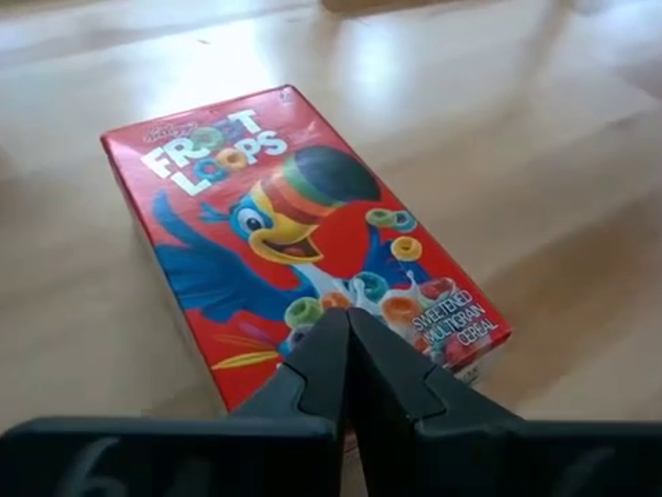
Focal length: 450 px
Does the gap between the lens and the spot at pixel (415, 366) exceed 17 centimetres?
No.

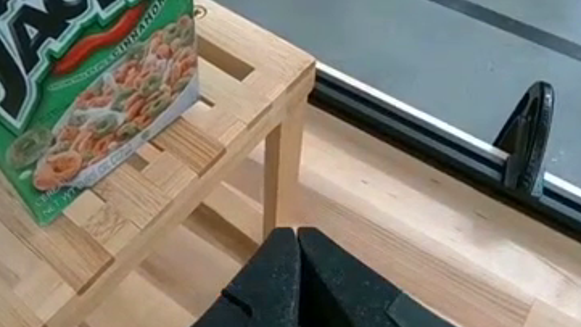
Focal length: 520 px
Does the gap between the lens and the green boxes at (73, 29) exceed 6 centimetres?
Yes.

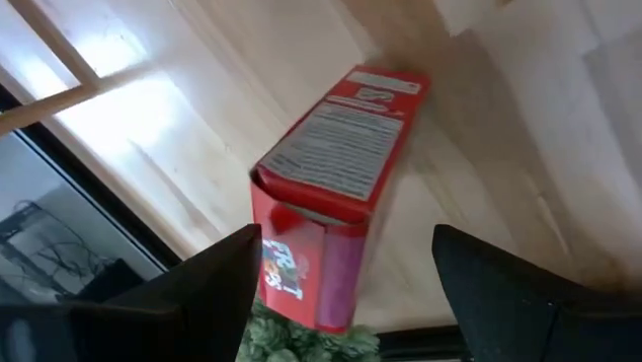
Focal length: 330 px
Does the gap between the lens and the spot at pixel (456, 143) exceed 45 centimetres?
No.

